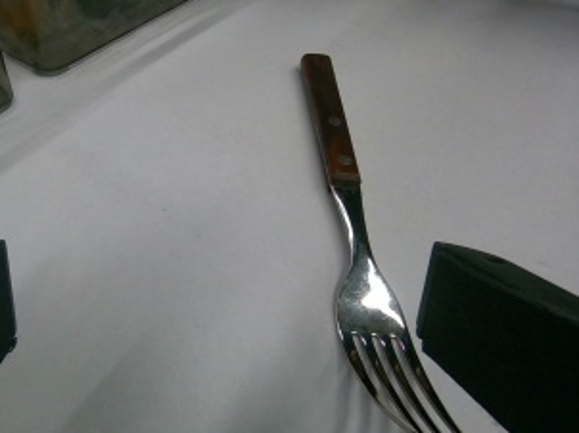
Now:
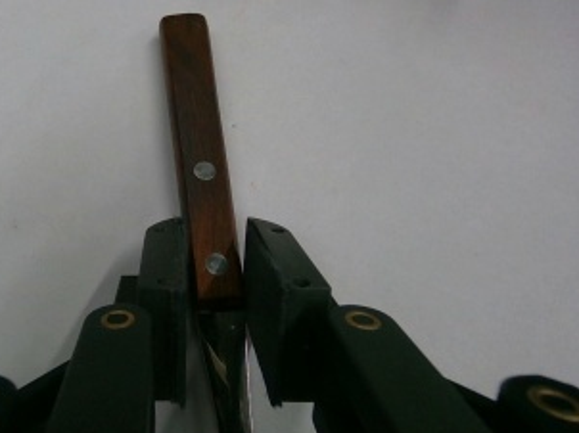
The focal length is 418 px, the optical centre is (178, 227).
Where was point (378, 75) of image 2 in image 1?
[433, 105]
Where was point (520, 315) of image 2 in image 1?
[531, 227]
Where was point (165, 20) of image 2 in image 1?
[305, 56]
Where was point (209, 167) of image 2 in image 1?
[337, 119]
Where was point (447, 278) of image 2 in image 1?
[482, 203]
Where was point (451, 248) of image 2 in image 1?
[484, 190]
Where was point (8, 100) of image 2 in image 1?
[208, 85]
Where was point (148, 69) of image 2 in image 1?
[290, 83]
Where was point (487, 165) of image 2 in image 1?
[506, 156]
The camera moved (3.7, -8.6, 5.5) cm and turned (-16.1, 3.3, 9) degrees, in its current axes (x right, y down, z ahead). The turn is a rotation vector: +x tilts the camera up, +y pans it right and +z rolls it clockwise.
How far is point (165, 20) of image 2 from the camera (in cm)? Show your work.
In image 1: (305, 56)
Lens distortion: small
Without the rotation = (305, 56) rotated by (16.1, -3.3, -9) degrees = (257, -120)
Disparity in y = -120 - 20 = -140 px
Pixels from centre = -120 - 227 = -347 px
Depth = (focal length × move down - pixels from centre × move ahead) / disparity = (418 × (-8.6) - (-347) × 5.5) / (-140) = (-3594.8 - (-1908.5)) / (-140) = -1686.3 / (-140) = 12.0 cm
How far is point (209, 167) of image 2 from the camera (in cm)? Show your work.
In image 1: (337, 119)
Lens distortion: small
Without the rotation = (337, 119) rotated by (16.1, -3.3, -9) degrees = (298, -42)
Disparity in y = -42 - 167 = -209 px
Pixels from centre = -42 - 227 = -269 px
Depth = (focal length × move down - pixels from centre × move ahead) / disparity = (418 × (-8.6) - (-269) × 5.5) / (-209) = (-3594.8 - (-1479.5)) / (-209) = -2115.3 / (-209) = 10.1 cm
